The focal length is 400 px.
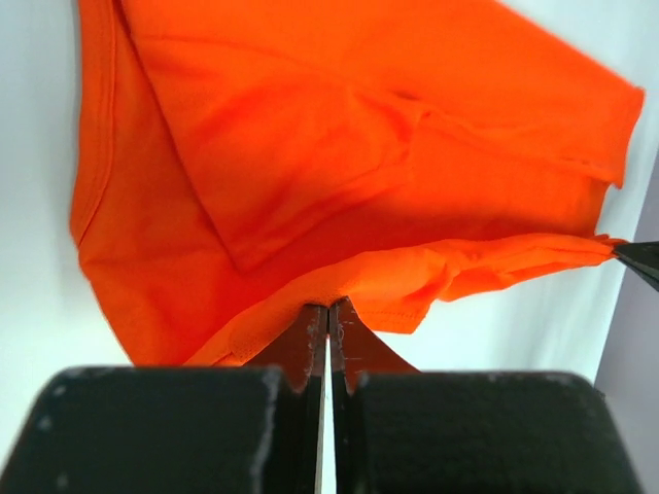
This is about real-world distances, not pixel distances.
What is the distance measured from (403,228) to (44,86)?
0.23 m

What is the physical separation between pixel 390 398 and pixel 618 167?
585 millimetres

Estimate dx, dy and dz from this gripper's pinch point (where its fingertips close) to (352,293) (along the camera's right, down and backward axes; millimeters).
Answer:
(9, 0, -1)

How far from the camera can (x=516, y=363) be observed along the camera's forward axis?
495 mm

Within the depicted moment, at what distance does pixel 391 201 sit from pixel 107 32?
7.77 inches

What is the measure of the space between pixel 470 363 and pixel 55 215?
1.303 ft

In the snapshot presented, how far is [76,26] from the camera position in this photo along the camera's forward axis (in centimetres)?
17.9

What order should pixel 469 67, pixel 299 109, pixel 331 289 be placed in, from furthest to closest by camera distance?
pixel 469 67 > pixel 299 109 > pixel 331 289

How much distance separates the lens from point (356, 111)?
0.25 meters

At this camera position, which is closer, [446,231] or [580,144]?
[446,231]

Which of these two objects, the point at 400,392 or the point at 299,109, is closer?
the point at 400,392

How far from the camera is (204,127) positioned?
0.658 ft

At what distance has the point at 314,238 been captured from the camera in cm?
26.3

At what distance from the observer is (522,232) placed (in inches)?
16.36

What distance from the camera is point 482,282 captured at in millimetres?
365

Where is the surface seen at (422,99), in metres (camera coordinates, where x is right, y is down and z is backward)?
(0.064, -0.105, -0.287)

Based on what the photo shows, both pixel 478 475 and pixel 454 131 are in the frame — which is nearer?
pixel 478 475

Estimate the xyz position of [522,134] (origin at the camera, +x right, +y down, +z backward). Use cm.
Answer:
(17.5, -10.3, -36.8)

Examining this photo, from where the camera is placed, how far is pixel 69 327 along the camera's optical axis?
202 millimetres

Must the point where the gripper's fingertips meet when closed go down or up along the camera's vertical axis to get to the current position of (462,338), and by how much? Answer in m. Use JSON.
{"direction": "down", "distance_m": 0.077}

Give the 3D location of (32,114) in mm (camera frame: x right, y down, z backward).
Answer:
(-134, -59, -177)

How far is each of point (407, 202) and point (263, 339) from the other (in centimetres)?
20.0

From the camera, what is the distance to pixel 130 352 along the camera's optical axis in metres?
0.21

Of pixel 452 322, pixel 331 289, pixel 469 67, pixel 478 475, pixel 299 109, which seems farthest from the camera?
pixel 452 322

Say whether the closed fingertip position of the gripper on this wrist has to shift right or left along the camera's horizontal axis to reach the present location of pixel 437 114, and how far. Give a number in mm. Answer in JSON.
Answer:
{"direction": "right", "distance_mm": 78}

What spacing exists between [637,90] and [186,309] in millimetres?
556

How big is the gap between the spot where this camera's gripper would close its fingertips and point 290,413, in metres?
0.11
